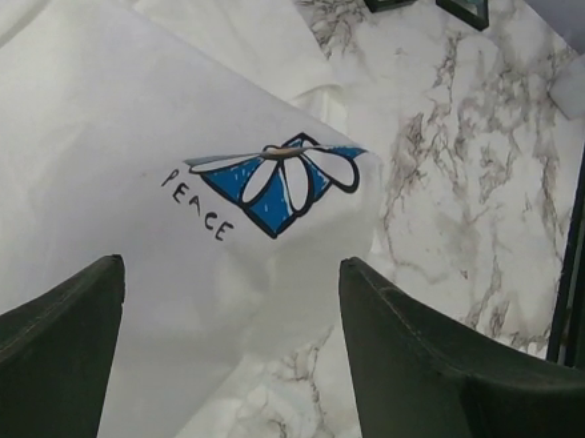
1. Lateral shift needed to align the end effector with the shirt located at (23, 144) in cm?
left: 13.1
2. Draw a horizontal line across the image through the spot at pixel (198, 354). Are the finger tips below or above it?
above
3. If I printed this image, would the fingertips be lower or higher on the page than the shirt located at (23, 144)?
lower
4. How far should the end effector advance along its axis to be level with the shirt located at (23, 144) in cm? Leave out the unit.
14.6
